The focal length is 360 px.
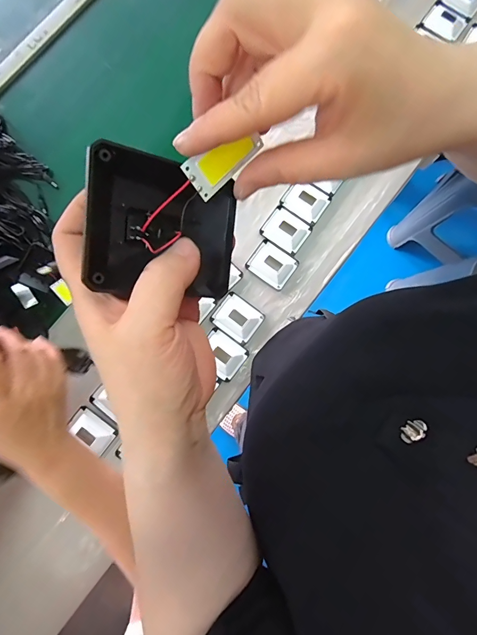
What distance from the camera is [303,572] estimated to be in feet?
0.675

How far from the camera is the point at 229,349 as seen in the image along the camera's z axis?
634 mm

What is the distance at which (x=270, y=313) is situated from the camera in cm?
65.2

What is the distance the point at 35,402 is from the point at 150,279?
0.280 metres

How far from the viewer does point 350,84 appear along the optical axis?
5.31 inches

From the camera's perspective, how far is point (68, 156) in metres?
0.822

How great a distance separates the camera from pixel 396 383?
22.1cm

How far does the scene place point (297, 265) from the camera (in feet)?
2.173

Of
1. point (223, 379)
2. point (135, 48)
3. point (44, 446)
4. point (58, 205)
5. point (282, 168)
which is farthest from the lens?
point (135, 48)

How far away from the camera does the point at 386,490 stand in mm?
187

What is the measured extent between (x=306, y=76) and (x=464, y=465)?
0.184 metres

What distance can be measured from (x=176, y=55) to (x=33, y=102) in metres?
0.374

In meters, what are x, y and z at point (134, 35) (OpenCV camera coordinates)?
(-0.244, -0.663, 0.847)

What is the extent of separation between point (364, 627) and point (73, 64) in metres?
1.031

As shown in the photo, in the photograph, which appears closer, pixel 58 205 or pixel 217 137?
pixel 217 137

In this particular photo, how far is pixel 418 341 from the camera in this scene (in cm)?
23.2

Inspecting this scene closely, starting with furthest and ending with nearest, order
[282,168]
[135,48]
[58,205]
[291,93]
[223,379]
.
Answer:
[135,48]
[58,205]
[223,379]
[282,168]
[291,93]

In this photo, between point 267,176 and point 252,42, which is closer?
point 252,42

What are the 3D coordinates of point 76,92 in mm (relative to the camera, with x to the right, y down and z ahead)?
(-365, -508, 811)

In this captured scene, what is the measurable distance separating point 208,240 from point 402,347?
0.144 meters

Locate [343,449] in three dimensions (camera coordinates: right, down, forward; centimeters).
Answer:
(6.2, 7.8, 21.4)

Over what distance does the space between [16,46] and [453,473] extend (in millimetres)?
1033

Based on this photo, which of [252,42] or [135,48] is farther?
[135,48]
